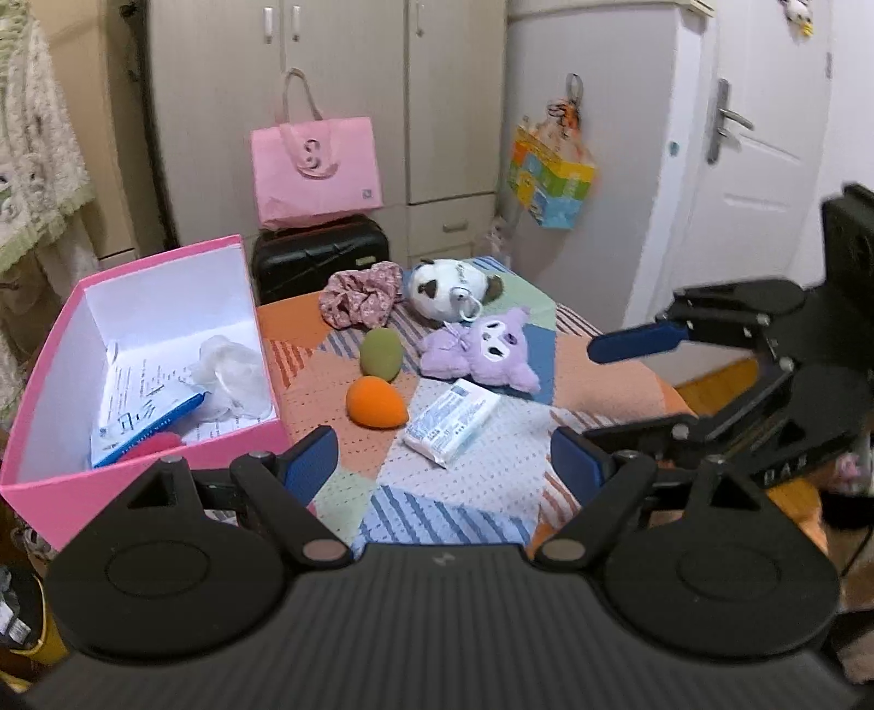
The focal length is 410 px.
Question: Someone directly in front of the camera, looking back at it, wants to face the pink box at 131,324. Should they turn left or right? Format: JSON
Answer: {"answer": "right"}

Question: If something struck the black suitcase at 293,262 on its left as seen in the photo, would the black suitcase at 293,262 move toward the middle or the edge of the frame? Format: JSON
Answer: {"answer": "the middle"}

